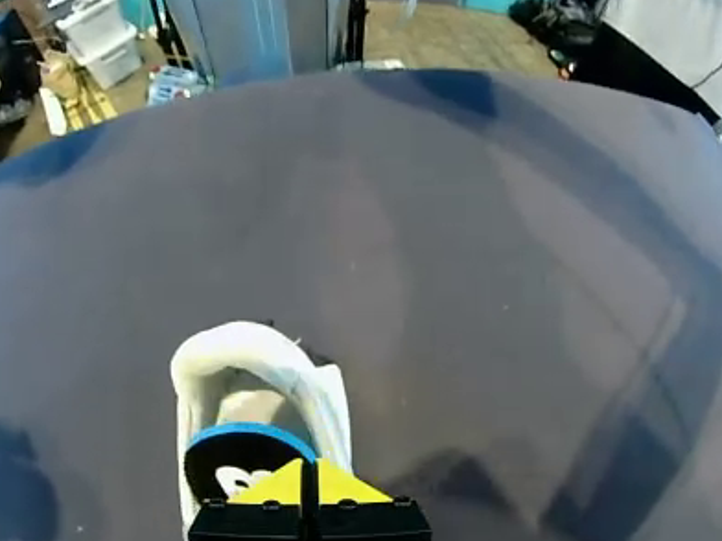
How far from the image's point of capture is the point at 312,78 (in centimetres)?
37.2

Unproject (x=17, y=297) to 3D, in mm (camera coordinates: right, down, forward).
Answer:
(-303, 14, 246)

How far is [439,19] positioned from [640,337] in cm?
214.3

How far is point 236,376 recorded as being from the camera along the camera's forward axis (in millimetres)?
142

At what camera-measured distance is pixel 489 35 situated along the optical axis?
5.883 ft

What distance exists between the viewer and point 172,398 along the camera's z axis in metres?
0.228

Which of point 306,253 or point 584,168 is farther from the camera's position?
point 584,168

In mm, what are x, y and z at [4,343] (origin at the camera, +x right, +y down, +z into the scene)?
(-306, 54, 227)

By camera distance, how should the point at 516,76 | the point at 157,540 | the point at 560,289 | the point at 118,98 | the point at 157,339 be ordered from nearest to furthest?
the point at 157,540 < the point at 157,339 < the point at 560,289 < the point at 516,76 < the point at 118,98

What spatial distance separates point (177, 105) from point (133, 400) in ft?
0.962

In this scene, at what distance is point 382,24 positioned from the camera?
173.8cm

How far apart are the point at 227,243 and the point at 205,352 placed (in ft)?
0.539

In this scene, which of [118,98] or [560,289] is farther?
[118,98]

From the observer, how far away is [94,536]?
0.176 m

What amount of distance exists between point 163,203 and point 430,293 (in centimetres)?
22.7

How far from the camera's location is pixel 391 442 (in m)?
0.230

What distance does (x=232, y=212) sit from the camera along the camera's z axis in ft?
0.962

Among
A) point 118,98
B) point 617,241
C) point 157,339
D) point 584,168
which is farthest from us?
point 118,98

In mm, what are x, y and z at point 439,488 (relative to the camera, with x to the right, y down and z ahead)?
(54, 137, 218)

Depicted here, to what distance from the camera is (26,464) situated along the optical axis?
0.618ft

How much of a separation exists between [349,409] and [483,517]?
0.394ft

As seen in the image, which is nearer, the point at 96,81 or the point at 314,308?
the point at 314,308

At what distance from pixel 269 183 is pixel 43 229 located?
8.91 inches
